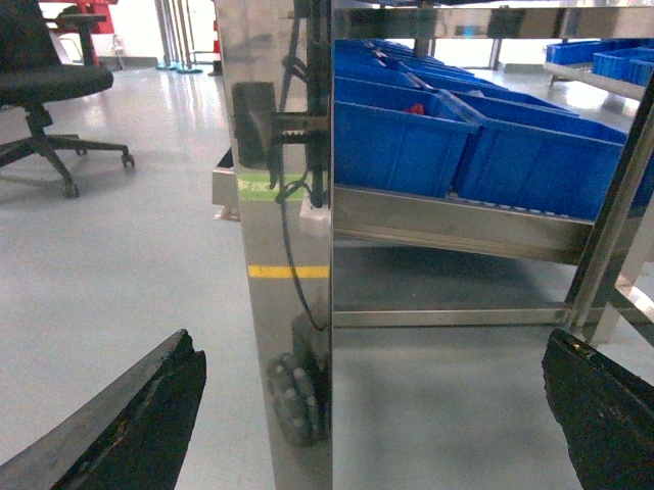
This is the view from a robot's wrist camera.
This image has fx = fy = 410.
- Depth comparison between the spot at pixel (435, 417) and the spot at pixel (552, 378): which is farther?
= spot at pixel (435, 417)
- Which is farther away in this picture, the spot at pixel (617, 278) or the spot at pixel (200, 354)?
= spot at pixel (617, 278)
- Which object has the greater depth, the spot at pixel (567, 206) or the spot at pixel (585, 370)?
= spot at pixel (567, 206)
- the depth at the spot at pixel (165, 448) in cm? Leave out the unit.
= 8.2
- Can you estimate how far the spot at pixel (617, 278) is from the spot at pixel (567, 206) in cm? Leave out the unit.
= 19.7
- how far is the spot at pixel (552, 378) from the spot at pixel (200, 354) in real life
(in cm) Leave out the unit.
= 8.5
